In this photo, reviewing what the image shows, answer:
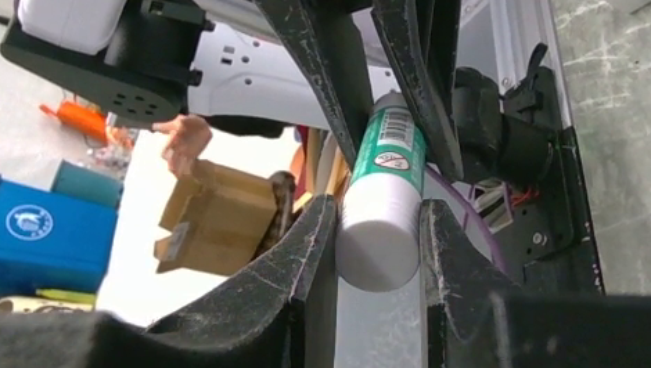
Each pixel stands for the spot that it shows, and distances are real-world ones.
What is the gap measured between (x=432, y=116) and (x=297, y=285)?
9.9cm

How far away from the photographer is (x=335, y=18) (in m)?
0.199

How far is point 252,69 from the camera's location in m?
0.479

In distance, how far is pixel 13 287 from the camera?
8.411ft

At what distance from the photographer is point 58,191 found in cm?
273.4

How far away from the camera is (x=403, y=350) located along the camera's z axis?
71.7 cm

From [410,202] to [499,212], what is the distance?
505mm

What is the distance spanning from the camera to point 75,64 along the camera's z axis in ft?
1.422

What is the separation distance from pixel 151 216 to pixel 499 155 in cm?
218.3

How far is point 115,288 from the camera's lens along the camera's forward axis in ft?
8.175

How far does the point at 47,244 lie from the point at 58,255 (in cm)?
6.2

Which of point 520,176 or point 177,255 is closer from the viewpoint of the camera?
point 520,176

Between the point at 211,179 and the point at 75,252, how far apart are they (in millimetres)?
1209

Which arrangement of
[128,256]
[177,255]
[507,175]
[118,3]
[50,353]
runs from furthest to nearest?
[128,256] → [177,255] → [507,175] → [118,3] → [50,353]

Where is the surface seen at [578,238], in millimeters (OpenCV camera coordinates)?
(222, 49, 508)

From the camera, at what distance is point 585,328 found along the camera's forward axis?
3.2 cm

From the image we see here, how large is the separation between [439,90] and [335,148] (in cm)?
68.8

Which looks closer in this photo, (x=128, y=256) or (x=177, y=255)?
(x=177, y=255)

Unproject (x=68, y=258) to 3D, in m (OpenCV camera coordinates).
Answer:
(-0.997, 0.284, 2.558)

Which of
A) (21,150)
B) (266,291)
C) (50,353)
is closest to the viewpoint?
(50,353)

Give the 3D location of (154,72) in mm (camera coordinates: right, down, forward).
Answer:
(-124, -83, 458)

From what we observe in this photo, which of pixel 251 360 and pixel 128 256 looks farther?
pixel 128 256

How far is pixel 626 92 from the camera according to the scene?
1.635 ft
